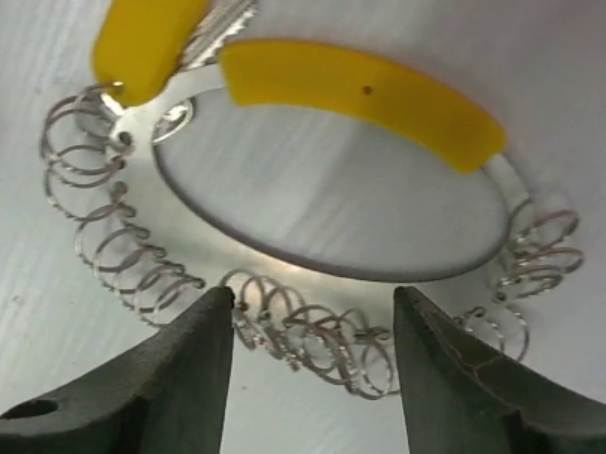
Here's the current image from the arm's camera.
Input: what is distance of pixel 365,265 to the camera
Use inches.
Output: It's about 7.4 inches away.
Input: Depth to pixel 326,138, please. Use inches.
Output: Approximately 6.7 inches.
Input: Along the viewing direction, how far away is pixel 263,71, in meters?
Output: About 0.161 meters from the camera.
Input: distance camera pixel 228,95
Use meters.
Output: Roughly 0.167 meters.
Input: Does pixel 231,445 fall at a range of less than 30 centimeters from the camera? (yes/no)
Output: yes
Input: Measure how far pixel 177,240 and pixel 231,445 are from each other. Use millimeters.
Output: Just about 92 millimeters.
